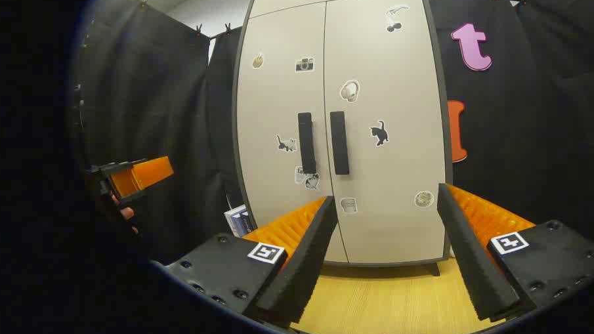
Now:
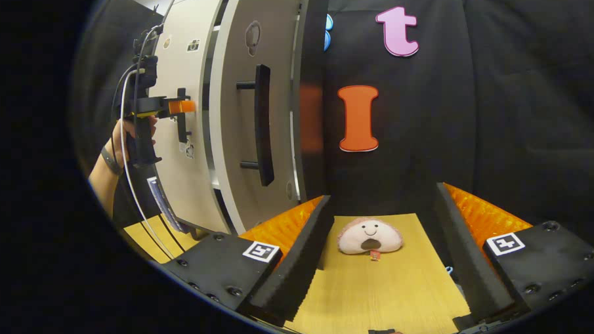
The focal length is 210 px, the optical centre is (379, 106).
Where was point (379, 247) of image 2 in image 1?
hidden
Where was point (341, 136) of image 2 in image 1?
hidden
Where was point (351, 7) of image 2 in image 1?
hidden
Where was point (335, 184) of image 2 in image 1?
hidden
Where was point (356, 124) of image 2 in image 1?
hidden
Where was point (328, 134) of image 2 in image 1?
hidden
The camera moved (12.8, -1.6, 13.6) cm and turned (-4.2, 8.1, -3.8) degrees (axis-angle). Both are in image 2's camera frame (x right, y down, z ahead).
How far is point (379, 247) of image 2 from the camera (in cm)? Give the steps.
In image 1: hidden, so can't triangulate
Depth ≈ 41.9 cm
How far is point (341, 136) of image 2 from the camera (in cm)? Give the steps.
In image 1: hidden, so can't triangulate
Depth ≈ 66.3 cm
